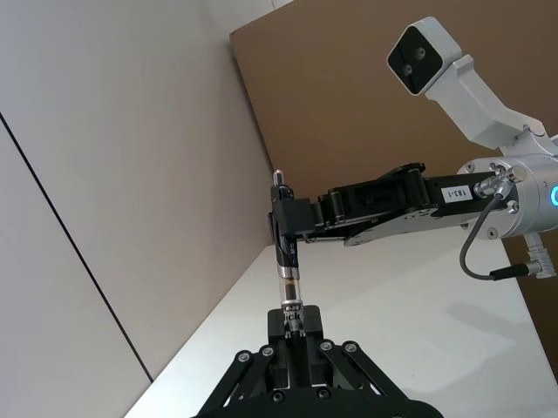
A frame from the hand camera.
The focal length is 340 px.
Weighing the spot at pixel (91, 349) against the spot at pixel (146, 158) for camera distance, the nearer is the spot at pixel (91, 349).
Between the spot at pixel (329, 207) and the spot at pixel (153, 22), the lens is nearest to the spot at pixel (329, 207).
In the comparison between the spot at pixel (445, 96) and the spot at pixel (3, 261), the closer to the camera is the spot at pixel (445, 96).
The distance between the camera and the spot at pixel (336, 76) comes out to 76.1 cm.
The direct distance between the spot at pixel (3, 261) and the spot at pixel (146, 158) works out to 25.7 cm.
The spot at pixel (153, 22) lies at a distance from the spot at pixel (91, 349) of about 56.0 cm.
